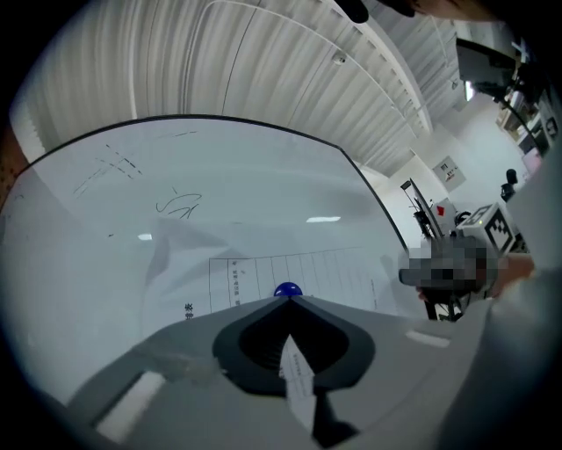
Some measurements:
Q1. Which of these two is further from the camera: the spot at pixel (x=220, y=118), the spot at pixel (x=362, y=326)?
A1. The spot at pixel (x=220, y=118).

